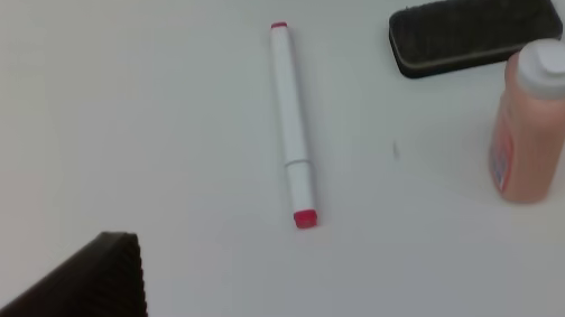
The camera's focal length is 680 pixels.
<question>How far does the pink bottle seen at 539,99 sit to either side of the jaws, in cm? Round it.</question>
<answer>Should be 9 centimetres to the right.</answer>
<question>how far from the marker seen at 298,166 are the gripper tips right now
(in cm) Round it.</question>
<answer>I'd put it at 27 centimetres.</answer>
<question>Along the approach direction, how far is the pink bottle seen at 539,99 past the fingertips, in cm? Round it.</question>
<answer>Still 18 centimetres.</answer>
